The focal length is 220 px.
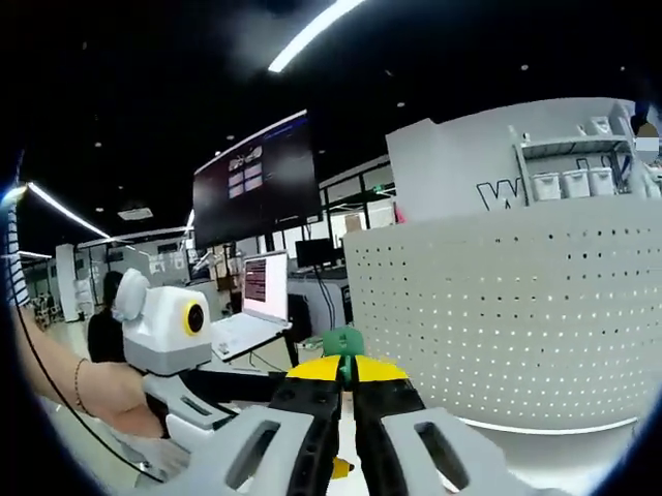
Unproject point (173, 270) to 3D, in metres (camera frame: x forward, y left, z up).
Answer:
(3.964, 4.010, -0.384)

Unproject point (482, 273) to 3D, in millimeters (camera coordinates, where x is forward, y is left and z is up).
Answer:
(253, -187, -26)

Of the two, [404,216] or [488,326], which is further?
[404,216]

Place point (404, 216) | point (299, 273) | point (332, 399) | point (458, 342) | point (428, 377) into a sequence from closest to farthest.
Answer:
point (332, 399), point (458, 342), point (428, 377), point (404, 216), point (299, 273)

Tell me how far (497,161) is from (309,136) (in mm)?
2506

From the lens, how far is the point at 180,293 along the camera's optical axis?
0.396ft

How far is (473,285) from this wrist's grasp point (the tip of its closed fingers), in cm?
21.7

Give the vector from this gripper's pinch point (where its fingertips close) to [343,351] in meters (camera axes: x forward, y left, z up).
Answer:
(-0.008, 0.012, -0.002)

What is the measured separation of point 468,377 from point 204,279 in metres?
4.867

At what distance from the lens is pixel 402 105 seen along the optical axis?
2.172 m

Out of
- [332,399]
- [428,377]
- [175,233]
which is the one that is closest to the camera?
[332,399]

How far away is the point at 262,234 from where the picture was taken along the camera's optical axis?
0.640 meters

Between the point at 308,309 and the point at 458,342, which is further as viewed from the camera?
the point at 308,309

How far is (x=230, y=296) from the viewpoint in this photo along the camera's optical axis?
3.918 metres

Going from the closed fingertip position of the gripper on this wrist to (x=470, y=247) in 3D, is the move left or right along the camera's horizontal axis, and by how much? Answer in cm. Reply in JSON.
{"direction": "right", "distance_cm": 16.0}

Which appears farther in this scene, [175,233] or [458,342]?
[175,233]

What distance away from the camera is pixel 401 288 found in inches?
14.11

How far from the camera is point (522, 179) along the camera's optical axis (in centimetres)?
178.5

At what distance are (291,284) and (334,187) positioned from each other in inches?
104.33

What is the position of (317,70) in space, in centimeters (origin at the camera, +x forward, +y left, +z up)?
(168.5, 28.8, 192.8)

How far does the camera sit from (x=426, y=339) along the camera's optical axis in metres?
0.330

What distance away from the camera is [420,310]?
0.336m

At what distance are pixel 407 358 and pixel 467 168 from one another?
2.632 metres

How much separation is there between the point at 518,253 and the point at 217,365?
1.153ft

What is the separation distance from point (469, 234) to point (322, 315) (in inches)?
91.46

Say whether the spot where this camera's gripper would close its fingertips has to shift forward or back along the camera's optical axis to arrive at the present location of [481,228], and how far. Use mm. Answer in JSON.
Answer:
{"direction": "forward", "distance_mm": 119}

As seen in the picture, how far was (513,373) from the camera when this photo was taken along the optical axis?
0.702 ft
